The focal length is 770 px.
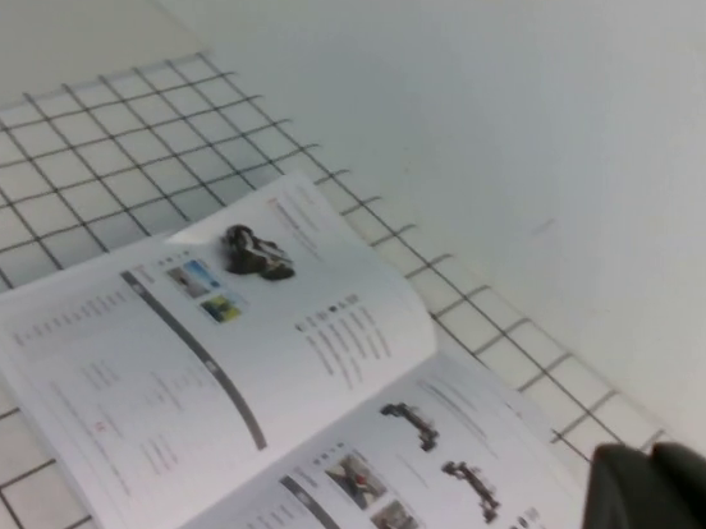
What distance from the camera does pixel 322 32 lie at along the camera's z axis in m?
0.672

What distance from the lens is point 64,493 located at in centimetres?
47.7

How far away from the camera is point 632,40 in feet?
1.606

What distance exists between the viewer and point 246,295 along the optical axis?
58.0 centimetres

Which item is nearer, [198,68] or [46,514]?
[46,514]

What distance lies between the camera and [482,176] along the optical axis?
62.1 centimetres

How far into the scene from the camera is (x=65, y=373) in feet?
1.700

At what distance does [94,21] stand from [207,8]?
0.468 ft

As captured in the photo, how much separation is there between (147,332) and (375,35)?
0.295m

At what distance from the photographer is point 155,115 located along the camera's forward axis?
2.484 feet

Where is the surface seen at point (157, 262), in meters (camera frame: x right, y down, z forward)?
(-0.152, -0.001, 0.603)

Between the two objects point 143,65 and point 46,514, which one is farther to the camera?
point 143,65

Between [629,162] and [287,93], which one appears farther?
[287,93]

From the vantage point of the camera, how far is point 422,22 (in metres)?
0.591

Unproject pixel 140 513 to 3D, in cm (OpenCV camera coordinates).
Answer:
(-12.8, 15.0, 46.3)

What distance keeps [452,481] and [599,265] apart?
0.645ft

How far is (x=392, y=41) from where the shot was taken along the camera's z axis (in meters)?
0.620

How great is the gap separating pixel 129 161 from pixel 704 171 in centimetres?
47.0

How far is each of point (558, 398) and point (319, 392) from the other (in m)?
0.204

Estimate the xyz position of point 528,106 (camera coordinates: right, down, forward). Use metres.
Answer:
(0.125, -0.112, 0.561)

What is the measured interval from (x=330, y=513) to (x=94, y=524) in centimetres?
14.6
